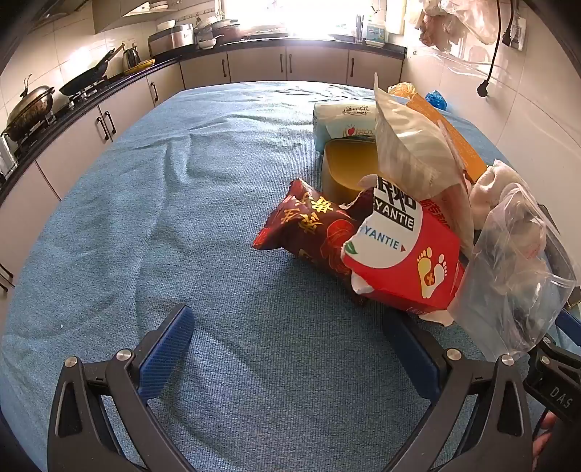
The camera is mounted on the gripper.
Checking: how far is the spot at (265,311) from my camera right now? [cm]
I'd estimate 11.3 centimeters.
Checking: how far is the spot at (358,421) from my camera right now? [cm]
I'd estimate 7.7 centimeters.
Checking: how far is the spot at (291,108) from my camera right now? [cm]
I'd estimate 27.5 centimeters.
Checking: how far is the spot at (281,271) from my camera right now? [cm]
I'd estimate 12.7 centimeters.
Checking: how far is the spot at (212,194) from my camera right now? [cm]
I'd estimate 16.7 centimeters.
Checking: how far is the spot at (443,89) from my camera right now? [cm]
I'd estimate 56.7 centimeters.
